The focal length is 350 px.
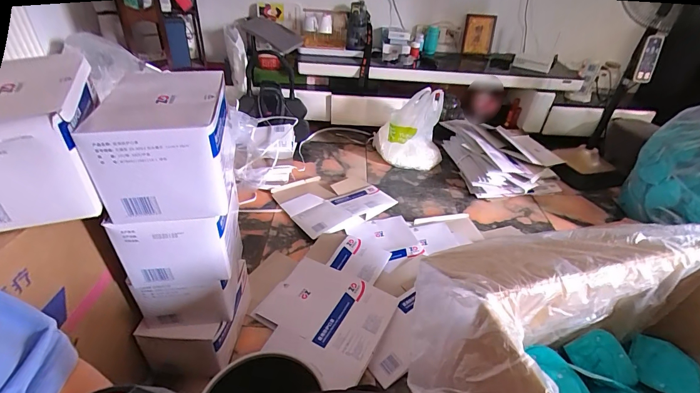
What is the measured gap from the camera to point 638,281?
1.907 feet

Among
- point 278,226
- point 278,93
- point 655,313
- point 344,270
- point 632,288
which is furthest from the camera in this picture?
point 278,93

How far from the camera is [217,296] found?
0.793 m

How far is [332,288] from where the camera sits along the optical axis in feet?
3.622

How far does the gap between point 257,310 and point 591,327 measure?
2.774 feet

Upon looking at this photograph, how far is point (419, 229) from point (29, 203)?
3.780 ft

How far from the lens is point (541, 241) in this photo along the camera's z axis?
0.653 meters

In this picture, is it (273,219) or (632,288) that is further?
(273,219)

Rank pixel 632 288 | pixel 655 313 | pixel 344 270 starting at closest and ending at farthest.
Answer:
pixel 632 288, pixel 655 313, pixel 344 270

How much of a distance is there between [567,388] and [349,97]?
1.468 m

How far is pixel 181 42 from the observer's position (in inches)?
66.28

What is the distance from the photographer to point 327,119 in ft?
6.166

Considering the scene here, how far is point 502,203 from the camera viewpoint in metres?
1.575

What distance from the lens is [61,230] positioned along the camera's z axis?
0.602 meters

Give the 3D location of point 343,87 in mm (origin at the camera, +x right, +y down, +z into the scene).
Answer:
(-37, -611, 1973)

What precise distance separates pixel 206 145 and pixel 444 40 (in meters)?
2.184

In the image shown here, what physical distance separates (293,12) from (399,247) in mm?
1287

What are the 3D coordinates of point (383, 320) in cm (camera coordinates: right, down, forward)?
(9.7, 36.2, 102.1)

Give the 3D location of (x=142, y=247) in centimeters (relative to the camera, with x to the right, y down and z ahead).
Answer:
(-37.9, 9.3, 64.1)

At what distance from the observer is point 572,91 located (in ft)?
6.425

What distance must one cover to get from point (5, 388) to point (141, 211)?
422 millimetres

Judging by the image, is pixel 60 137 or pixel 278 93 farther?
pixel 278 93

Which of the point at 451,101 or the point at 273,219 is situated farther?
the point at 451,101
